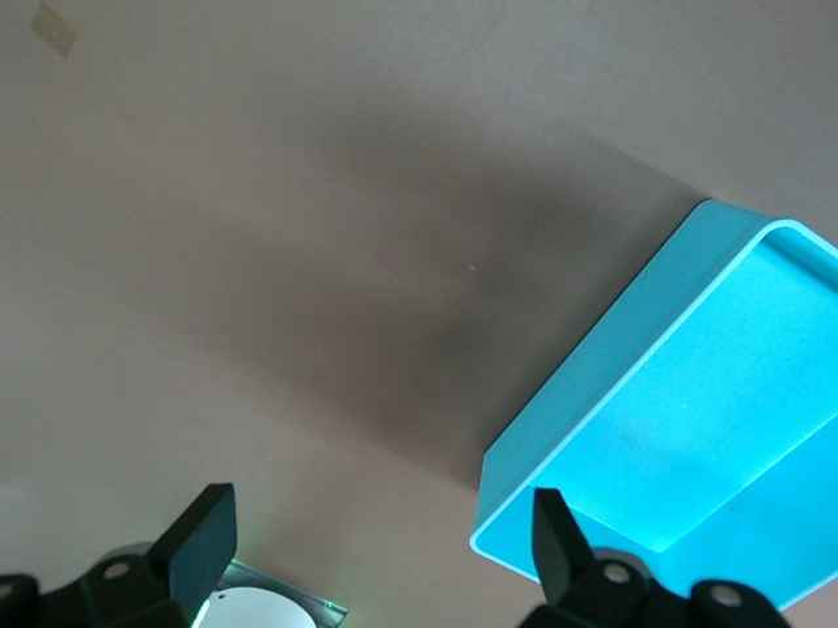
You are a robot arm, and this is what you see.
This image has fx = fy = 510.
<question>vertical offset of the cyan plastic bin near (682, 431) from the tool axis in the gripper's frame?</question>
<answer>down 77 mm</answer>
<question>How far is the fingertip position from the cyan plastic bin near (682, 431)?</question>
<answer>approx. 381 mm</answer>
